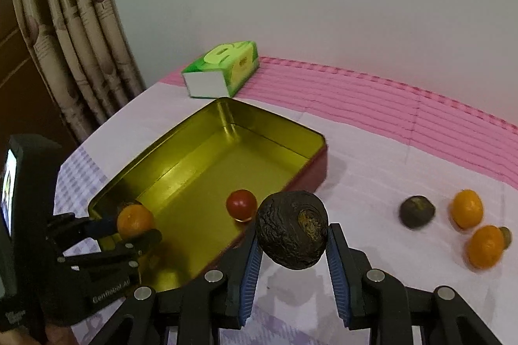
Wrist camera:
Someone says the red tomato near <241, 203> is nearer to the camera than the dark fruit near <292, 221>. Are they right?
No
With one ping from a sonar on the camera, would it pick up the echo off the red tomato near <241, 203> after the one off the dark fruit near <292, 221>?
Yes
